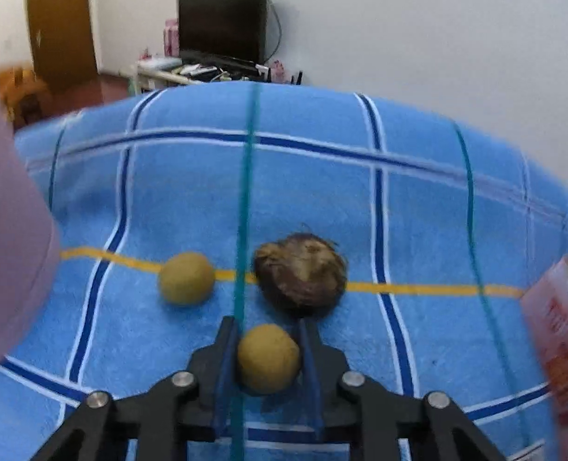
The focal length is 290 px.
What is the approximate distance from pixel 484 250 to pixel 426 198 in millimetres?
64

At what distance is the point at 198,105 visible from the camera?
16.3 cm

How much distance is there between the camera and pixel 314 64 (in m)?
1.28

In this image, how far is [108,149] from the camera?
15.3 cm

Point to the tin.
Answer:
[554,345]

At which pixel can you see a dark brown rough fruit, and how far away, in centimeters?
[301,275], 12.1 centimeters

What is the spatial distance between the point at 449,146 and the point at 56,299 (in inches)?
10.67

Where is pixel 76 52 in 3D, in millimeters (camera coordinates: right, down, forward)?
(-2617, -2429, 2406)

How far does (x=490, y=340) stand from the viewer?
0.13m

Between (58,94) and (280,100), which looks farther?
(58,94)

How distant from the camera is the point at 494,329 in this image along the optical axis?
13.7 cm

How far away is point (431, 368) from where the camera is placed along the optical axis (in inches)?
4.66

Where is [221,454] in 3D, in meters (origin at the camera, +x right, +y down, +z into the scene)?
(-0.023, 0.086, 0.083)

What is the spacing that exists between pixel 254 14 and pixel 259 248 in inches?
60.51

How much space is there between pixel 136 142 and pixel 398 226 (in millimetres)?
167

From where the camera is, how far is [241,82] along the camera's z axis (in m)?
0.18

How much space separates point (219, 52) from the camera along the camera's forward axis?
1453mm

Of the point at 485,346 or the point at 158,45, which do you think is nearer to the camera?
the point at 485,346

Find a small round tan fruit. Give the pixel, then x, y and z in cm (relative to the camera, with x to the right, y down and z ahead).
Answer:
(268,359), at (-0.5, 4.6, 9.4)

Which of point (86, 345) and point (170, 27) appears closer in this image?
point (86, 345)

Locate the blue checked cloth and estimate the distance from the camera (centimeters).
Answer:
[415,215], 16.4 centimeters
